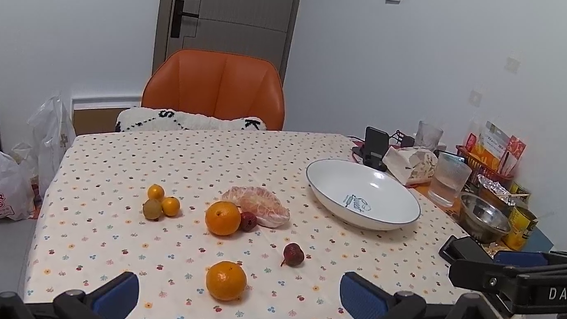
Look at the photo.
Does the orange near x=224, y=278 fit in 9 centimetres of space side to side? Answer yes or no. Yes.
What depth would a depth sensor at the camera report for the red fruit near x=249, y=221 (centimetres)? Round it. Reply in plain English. The red fruit near x=249, y=221 is at a depth of 39 centimetres.
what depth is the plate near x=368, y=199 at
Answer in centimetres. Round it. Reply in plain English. In camera coordinates, the plate near x=368, y=199 has a depth of 52 centimetres.
